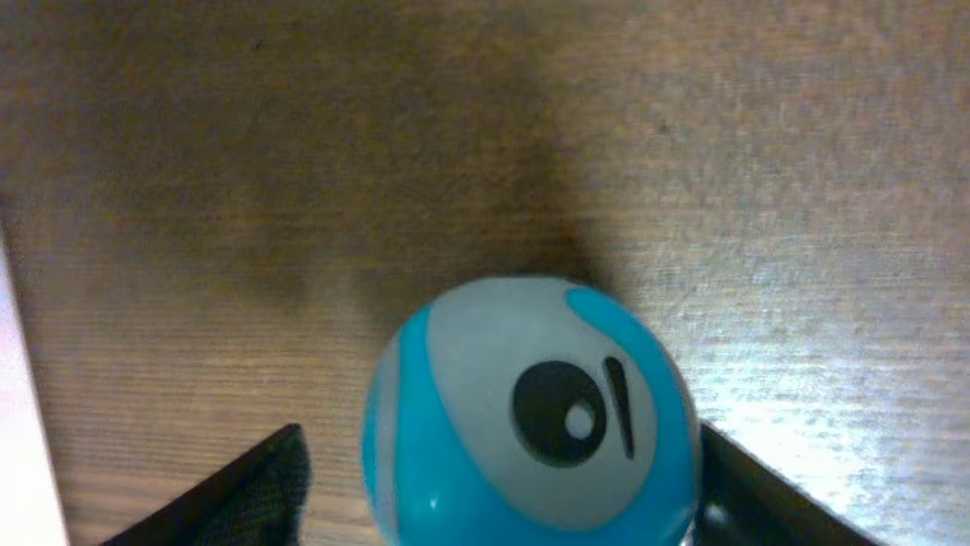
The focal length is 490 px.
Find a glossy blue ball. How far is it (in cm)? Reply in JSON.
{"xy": [531, 446], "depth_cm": 6.3}
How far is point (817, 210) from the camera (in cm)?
10.4
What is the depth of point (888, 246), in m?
0.103
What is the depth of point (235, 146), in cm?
11.7
